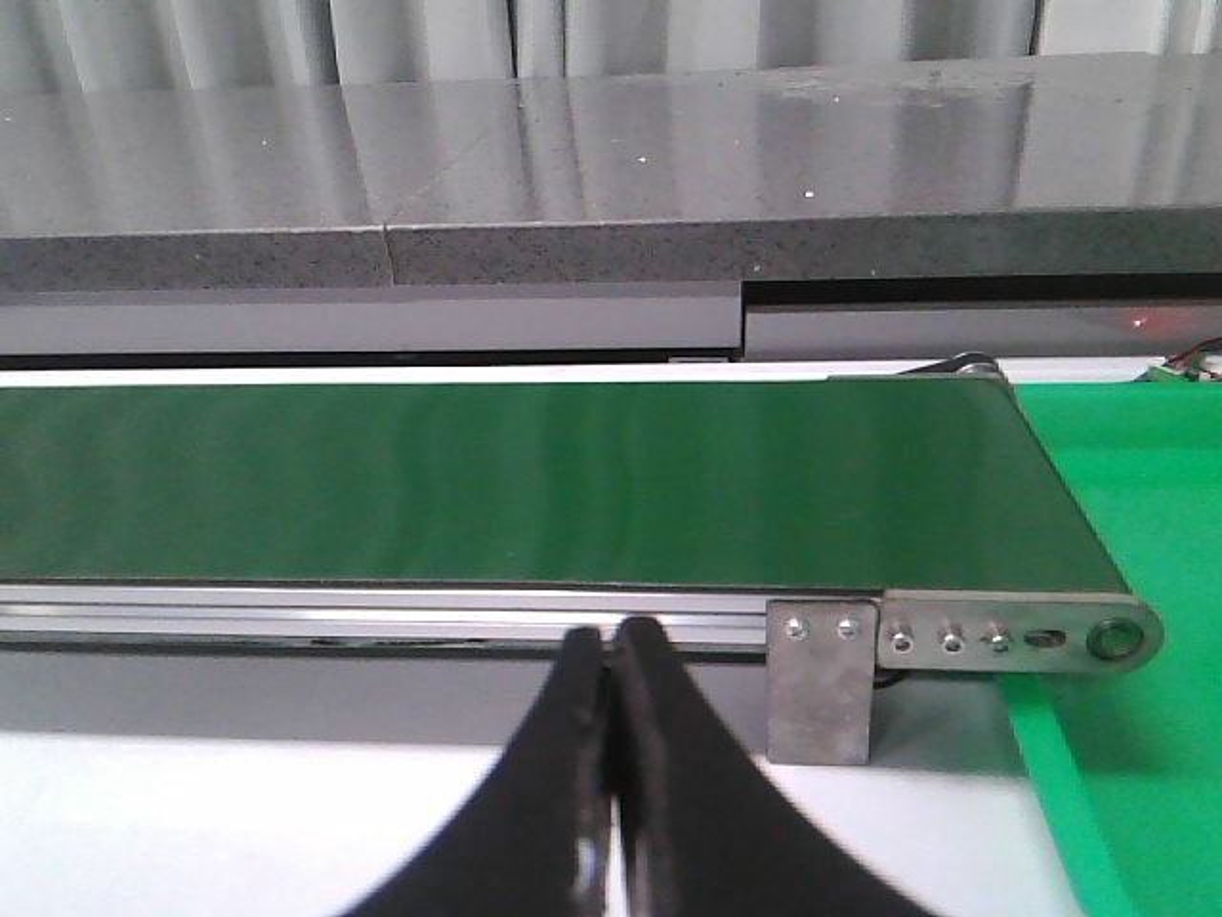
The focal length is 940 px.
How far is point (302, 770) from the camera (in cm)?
33.4
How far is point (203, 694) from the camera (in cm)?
37.2
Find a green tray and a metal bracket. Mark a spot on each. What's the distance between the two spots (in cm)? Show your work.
Green tray: pixel (1121, 753), depth ≈ 31.7 cm
Metal bracket: pixel (821, 640), depth ≈ 29.8 cm
Offset in the image plane ≈ 11.2 cm
Depth offset = 31.7 - 29.8 = 1.9 cm
Straight-line distance = √(offset in the image plane² + depth offset²) = √(11.2² + 1.9²) = 11.4 cm
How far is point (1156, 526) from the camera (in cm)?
43.0
